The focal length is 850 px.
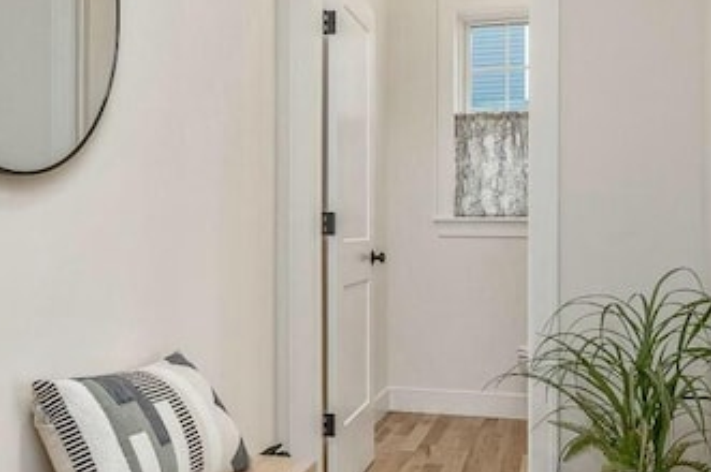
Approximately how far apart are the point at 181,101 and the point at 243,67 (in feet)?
1.63

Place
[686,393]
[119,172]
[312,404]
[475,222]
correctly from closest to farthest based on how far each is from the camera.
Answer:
[119,172] < [686,393] < [312,404] < [475,222]

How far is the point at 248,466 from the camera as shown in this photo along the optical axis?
80.1 inches

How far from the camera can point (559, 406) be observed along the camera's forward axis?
2808 millimetres

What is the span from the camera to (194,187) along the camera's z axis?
7.68ft

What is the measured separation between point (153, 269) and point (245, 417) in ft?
2.65

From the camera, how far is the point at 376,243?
4435 millimetres

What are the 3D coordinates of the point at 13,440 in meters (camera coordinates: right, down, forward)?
(-0.64, 0.39, 1.55)

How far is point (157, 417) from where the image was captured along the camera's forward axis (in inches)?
67.5

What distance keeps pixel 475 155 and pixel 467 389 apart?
131 centimetres

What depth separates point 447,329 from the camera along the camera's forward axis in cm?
480

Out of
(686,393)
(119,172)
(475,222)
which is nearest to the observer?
(119,172)

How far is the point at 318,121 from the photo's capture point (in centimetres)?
309

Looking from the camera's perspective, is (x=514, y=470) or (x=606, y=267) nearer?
(x=606, y=267)

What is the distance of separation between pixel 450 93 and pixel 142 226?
122 inches

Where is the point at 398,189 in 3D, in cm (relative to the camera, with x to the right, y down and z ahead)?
(24, -26, 487)

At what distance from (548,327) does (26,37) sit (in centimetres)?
188

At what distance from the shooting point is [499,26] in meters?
4.94

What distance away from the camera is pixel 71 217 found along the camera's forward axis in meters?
1.75

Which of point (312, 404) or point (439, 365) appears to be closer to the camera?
point (312, 404)

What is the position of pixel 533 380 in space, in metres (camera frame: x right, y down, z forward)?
(0.58, 0.48, 2.81)

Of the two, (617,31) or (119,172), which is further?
(617,31)

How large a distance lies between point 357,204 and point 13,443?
7.34 feet
